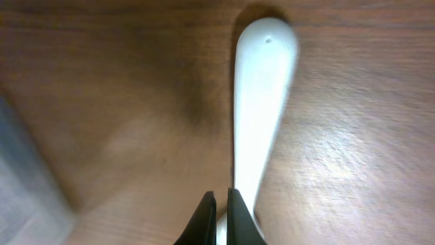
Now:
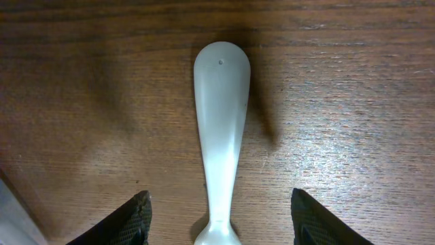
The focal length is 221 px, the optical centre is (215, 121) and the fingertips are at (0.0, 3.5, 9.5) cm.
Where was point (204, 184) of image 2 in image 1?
[232, 167]
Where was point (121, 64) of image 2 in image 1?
[160, 40]
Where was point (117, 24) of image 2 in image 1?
out of view
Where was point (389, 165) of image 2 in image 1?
out of view
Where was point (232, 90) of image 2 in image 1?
[277, 72]
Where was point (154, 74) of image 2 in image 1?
[193, 52]
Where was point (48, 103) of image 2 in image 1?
[85, 77]
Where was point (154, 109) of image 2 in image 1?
[189, 90]
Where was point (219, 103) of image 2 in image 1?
[262, 84]
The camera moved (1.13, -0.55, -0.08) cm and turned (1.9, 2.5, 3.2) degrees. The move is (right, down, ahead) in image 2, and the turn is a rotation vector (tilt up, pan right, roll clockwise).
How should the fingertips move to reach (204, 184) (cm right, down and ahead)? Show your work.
In image 1: (232, 167)
Lens distortion: small
With the camera's turn undone = (232, 167) rotated by (-1.9, -2.5, -3.2) degrees = (225, 174)
Parallax in x = 225 - 204 = 21 px
Pixels from centre = 225 - 215 = 10 px
Depth = (focal length * move right - pixels from centre * move ahead) / parallax = (221 * 1.13 - 10 * (-0.08)) / 21 = (249.73 - (-0.8)) / 21 = 250.53 / 21 = 11.9 cm
Right of the camera = (x - centre x) * depth / focal length = (204 - 215) * 11.9 / 221 = -0.6 cm
Down from the camera = (y - centre y) * depth / focal length = (184 - 121) * 11.9 / 221 = 3.4 cm
Offset = (right, down, depth) - fingertips = (-0.6, 3.4, 11.9) - (0.0, 3.5, 9.5) = (-0.6, -0.1, 2.4) cm
Is that point where the fingertips would close? no
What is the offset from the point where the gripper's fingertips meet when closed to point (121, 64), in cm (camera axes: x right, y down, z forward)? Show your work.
In image 1: (160, 40)
Lens distortion: small
With the camera's turn undone = (160, 40) rotated by (-1.9, -2.5, -3.2) degrees = (146, 51)
Parallax in x = 146 - 121 = 25 px
Pixels from centre = 146 - 215 = -69 px
Depth = (focal length * move right - pixels from centre * move ahead) / parallax = (221 * 1.13 - (-69) * (-0.08)) / 25 = (249.73 - 5.52) / 25 = 244.21 / 25 = 9.8 cm
Right of the camera = (x - centre x) * depth / focal length = (121 - 215) * 9.8 / 221 = -4.2 cm
Down from the camera = (y - centre y) * depth / focal length = (64 - 121) * 9.8 / 221 = -2.5 cm
Offset = (right, down, depth) - fingertips = (-4.2, -2.5, 9.8) - (0.0, 3.5, 9.5) = (-4.2, -6.0, 0.3) cm
Is that point where the fingertips would close? no
